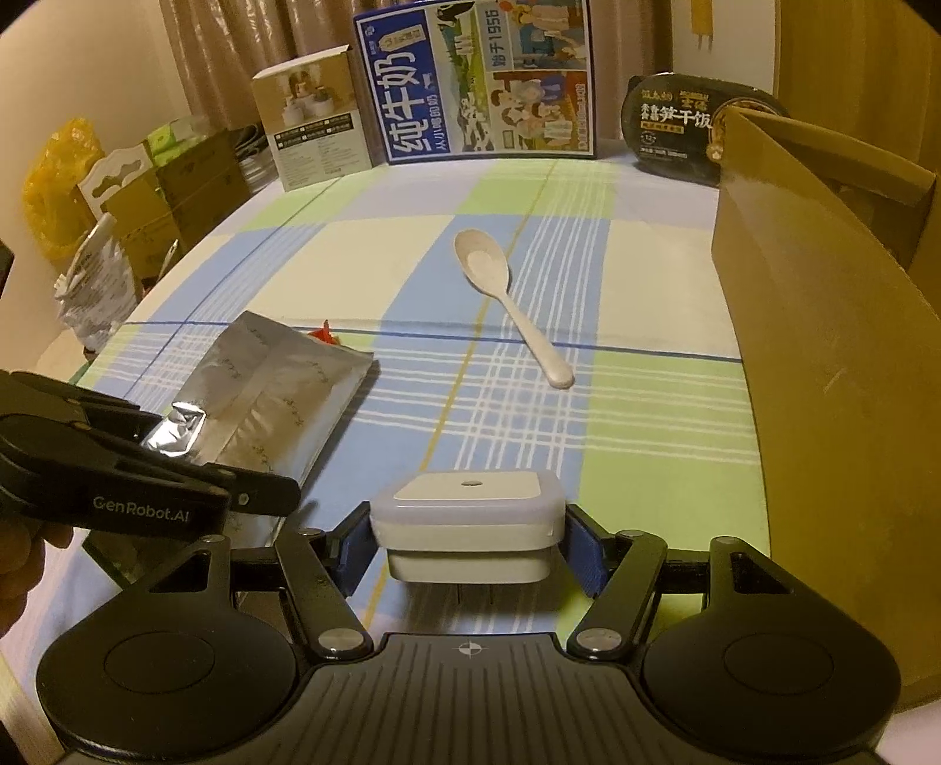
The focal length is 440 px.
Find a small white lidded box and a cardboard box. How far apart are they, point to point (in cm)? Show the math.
Small white lidded box: at (470, 511), depth ≈ 10.9 cm
Cardboard box: at (823, 381), depth ≈ 12.2 cm
Offset in the image plane ≈ 13.3 cm
Depth offset = 12.2 - 10.9 = 1.3 cm
Straight-line distance = √(offset in the image plane² + depth offset²) = √(13.3² + 1.3²) = 13.4 cm
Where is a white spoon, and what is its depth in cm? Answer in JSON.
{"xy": [504, 294], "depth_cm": 29.3}
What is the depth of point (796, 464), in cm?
14.2
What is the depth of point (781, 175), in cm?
14.4
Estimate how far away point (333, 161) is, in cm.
51.4
